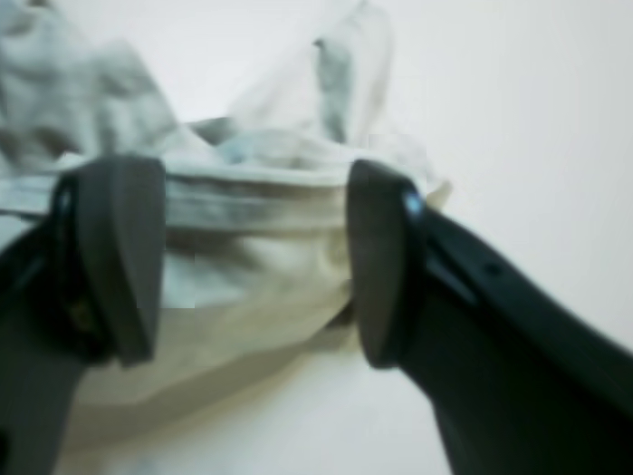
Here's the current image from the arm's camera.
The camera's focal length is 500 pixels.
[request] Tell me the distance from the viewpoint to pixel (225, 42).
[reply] That's 0.271 m.
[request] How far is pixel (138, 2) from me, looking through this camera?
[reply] Close to 0.261 m.
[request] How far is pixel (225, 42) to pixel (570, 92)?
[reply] Roughly 0.228 m.
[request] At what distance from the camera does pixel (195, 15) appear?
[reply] Close to 0.270 m.
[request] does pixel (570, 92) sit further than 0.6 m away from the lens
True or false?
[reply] False
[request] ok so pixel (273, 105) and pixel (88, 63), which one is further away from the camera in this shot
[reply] My answer is pixel (273, 105).
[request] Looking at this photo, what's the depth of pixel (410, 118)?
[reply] Its depth is about 0.295 m.
